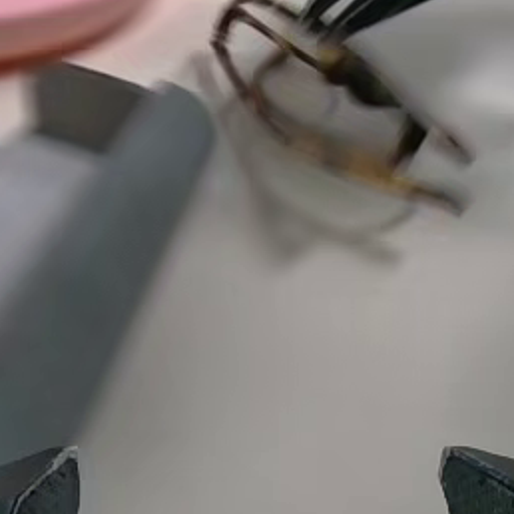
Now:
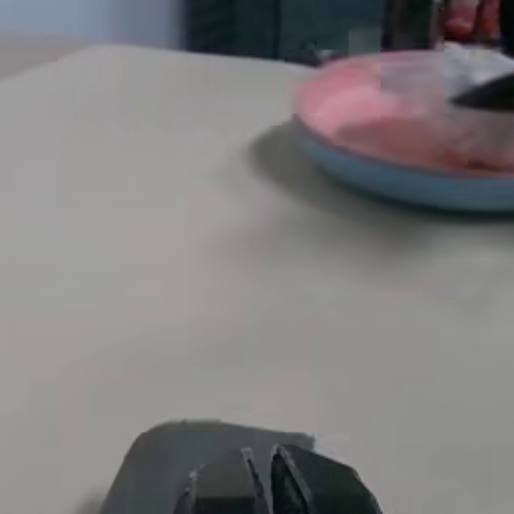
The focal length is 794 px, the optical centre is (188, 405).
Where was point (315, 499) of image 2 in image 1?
on the gripper
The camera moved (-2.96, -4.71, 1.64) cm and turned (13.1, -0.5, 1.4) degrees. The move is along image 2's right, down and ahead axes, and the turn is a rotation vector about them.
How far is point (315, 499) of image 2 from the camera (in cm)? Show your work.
In image 1: it moves with the camera, so can't triangulate
Estimated depth ≈ 7.7 cm
